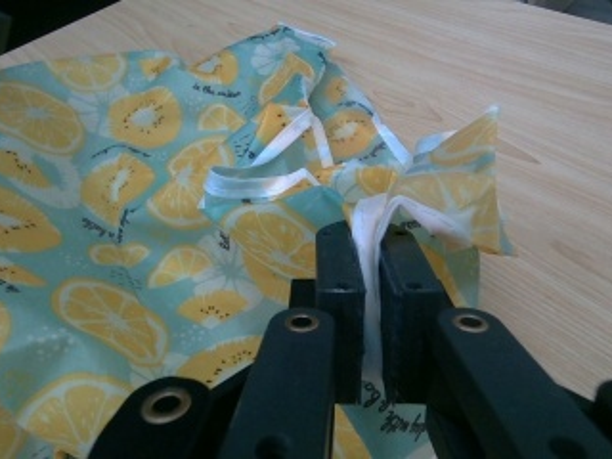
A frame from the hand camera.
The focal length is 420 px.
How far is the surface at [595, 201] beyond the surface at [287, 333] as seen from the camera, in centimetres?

Approximately 16.3 centimeters.

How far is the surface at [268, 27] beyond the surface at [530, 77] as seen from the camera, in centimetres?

Approximately 9.7 centimeters.

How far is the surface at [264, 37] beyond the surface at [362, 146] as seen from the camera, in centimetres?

Approximately 4.6 centimeters.

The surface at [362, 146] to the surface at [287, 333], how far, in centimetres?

My estimate is 21.4 centimeters.

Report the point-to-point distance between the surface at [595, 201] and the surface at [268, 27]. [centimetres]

Close to 32.2 centimeters.

